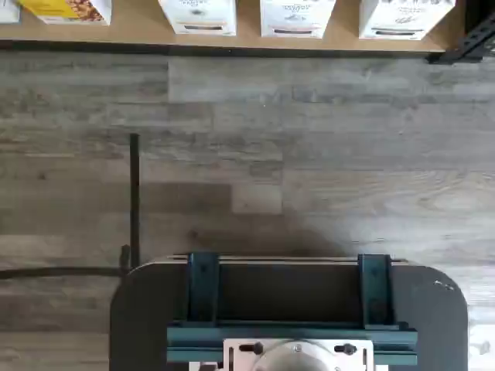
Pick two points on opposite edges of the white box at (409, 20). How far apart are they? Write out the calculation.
Physical span ≈ 15.1 cm
Opposite edges: (359, 20), (441, 20)
Span in the image = 441 − 359 = 82 px
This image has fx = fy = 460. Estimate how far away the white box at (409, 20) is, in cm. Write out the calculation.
Depth = focal length × physical span ÷ span in the image = 460 × 15.1 ÷ 82 = 84.7 cm
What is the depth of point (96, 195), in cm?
101.0
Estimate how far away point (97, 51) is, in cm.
99.5
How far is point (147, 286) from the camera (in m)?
0.645
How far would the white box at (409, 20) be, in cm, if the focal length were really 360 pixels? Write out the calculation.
Depth = focal length × physical span ÷ span in the image = 360 × 15.1 ÷ 82 = 66.3 cm
